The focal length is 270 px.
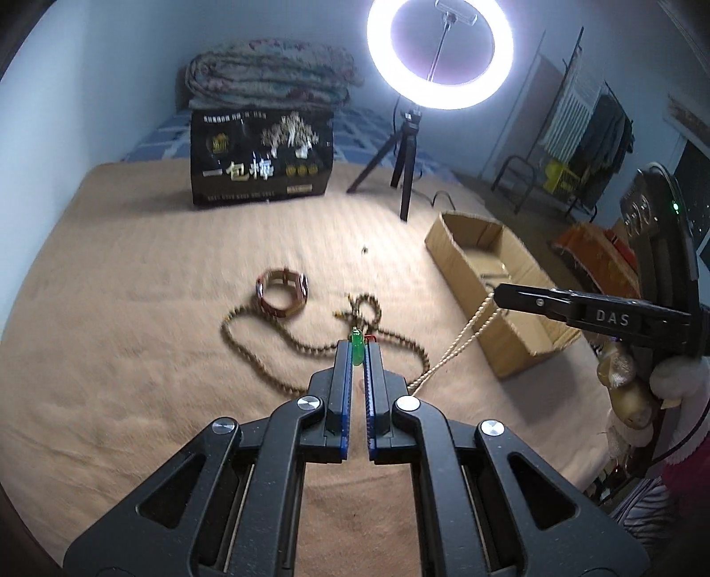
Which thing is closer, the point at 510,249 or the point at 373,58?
the point at 373,58

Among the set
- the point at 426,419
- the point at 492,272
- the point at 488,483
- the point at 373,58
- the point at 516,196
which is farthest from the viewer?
the point at 516,196

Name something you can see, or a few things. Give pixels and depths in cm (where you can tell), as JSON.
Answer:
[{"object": "black tripod", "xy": [402, 164]}, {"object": "twisted cream cord", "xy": [474, 320]}, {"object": "tan ribbed blanket", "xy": [133, 275], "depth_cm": 25.2}, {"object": "black printed bag", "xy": [262, 155], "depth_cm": 37.5}, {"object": "small green jade-like pendant", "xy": [356, 349], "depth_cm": 12.0}]

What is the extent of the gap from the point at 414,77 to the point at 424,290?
349mm

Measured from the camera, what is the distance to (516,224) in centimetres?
159.6

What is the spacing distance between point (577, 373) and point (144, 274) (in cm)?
65.8

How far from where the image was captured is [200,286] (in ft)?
0.91

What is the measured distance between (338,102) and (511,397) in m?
1.21

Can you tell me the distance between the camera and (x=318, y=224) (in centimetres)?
41.4

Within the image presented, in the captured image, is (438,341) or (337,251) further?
(337,251)

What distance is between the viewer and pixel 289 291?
0.31m

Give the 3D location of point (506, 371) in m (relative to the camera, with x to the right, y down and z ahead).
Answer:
(0.180, 0.110, 0.280)

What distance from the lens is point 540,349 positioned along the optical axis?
0.34m

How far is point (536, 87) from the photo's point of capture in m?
1.48

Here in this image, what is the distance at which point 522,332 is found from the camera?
0.35 metres

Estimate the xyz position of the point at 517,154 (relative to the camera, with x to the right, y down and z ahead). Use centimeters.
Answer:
(146.5, -113.6, 197.7)

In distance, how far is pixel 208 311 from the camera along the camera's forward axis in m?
0.26

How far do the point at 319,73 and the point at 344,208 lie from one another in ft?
2.76
